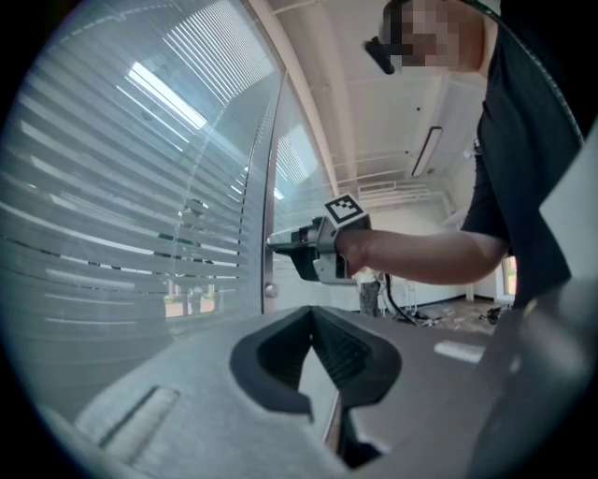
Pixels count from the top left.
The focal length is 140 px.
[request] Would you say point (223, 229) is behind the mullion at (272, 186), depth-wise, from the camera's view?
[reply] No
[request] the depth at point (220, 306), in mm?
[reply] 178 mm
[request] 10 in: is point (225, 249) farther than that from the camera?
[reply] No
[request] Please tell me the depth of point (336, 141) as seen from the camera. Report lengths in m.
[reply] 2.192 m
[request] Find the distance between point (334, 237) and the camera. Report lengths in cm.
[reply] 21.7 cm
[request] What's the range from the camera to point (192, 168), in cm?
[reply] 15.9 cm
